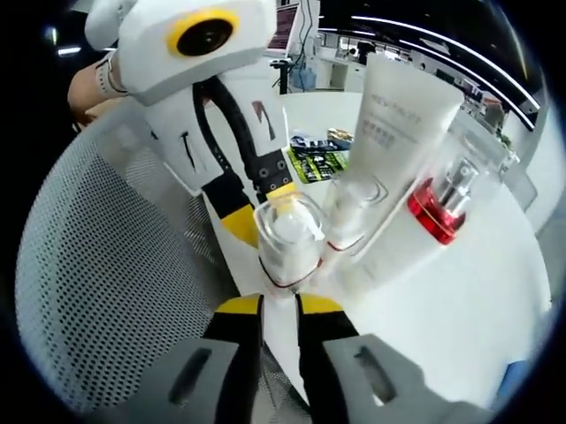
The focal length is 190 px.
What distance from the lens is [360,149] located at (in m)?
0.105

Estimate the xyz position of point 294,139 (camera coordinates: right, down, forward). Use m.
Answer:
(0.025, -0.140, 0.343)

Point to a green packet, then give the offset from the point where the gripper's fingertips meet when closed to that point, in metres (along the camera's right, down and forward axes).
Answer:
(318,159), offset (0.052, -0.143, 0.173)

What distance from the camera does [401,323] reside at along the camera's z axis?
0.139 metres

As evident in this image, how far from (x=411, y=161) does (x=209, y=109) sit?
0.554 meters

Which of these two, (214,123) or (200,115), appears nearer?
(200,115)

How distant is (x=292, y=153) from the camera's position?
310 millimetres

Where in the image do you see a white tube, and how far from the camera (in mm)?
(389, 132), 83 mm

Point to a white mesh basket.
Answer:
(106, 291)

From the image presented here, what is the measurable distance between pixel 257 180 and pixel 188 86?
2.77 inches

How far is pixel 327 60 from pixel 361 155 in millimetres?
3687

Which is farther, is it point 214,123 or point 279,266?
point 214,123

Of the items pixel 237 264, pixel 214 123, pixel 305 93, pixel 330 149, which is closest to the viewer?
pixel 237 264

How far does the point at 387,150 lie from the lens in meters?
0.088

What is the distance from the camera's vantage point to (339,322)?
7.2 centimetres

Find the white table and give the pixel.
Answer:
(478, 291)

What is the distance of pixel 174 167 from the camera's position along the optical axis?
88 mm

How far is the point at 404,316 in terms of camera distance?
143 millimetres

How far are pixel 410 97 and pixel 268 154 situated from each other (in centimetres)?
8.7

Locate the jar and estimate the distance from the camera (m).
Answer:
[287,234], 0.075 m

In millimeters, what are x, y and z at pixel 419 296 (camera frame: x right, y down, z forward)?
(161, 99, 156)

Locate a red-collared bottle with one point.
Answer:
[442,199]

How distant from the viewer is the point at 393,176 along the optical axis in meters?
0.091
